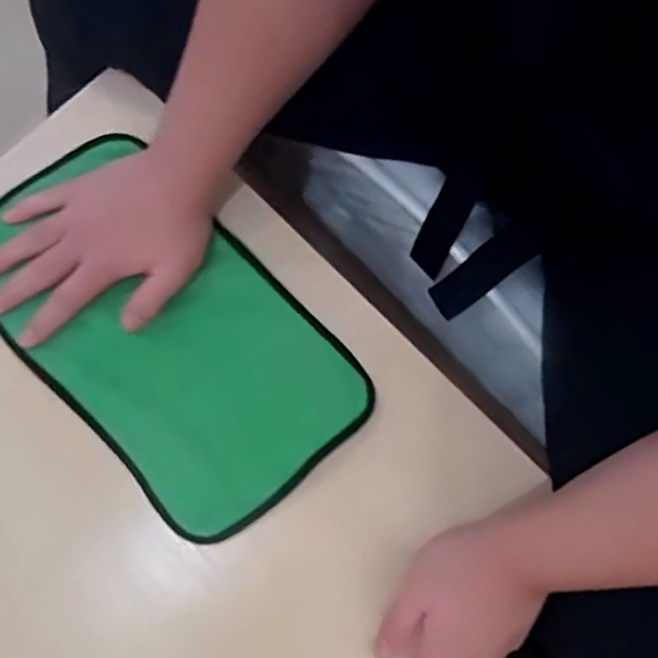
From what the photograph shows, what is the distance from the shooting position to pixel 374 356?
0.683 meters

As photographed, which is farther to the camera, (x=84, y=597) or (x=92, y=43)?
(x=92, y=43)

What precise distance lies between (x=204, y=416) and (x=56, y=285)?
0.150 m

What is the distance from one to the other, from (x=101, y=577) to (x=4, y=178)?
0.321 meters

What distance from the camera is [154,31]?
0.694 meters

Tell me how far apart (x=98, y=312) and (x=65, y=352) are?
3.8 centimetres

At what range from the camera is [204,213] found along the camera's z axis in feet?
1.688

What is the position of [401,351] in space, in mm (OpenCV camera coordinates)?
(71, 21, 682)

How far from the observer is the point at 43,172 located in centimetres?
55.6

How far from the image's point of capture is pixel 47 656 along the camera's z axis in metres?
0.514

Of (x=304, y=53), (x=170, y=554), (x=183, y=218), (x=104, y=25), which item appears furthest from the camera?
(x=104, y=25)

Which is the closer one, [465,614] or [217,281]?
[465,614]

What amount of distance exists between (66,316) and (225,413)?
0.141 metres

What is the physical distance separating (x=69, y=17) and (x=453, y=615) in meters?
0.593

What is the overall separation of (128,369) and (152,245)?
9.6 centimetres

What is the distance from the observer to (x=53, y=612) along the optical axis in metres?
0.528

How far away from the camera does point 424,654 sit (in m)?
0.490

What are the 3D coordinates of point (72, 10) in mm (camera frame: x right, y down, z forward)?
(-234, -291, 624)

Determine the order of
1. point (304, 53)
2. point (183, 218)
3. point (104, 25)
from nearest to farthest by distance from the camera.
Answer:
1. point (304, 53)
2. point (183, 218)
3. point (104, 25)

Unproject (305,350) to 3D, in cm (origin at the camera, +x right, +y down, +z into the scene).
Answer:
(-1.8, 1.5, 53.2)

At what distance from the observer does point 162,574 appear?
56.9 cm

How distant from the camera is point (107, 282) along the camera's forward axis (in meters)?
0.528

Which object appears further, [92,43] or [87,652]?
[92,43]
